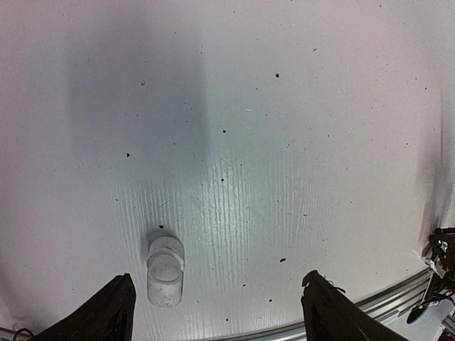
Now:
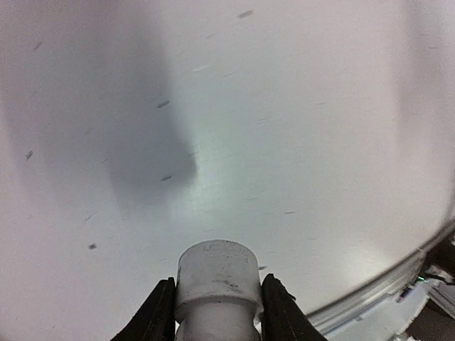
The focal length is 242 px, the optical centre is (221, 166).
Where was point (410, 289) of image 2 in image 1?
[420, 310]
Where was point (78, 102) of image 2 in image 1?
[170, 124]
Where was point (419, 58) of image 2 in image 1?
[412, 99]
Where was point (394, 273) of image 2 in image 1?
[402, 289]
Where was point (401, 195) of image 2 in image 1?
[402, 213]
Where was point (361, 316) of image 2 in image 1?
hidden
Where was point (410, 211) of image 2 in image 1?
[413, 229]
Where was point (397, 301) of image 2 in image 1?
[406, 321]
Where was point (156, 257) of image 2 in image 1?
[207, 239]
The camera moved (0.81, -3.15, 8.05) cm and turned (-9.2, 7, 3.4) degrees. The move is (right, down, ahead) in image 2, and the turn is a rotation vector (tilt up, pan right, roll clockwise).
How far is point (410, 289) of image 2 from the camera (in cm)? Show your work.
In image 1: (420, 310)
Lens distortion: too large to triangulate
Depth by eye ≈ 38.4 cm
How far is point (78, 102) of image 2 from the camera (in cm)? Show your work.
In image 1: (170, 124)
Lens distortion: too large to triangulate
Depth by eye ≈ 12.3 cm
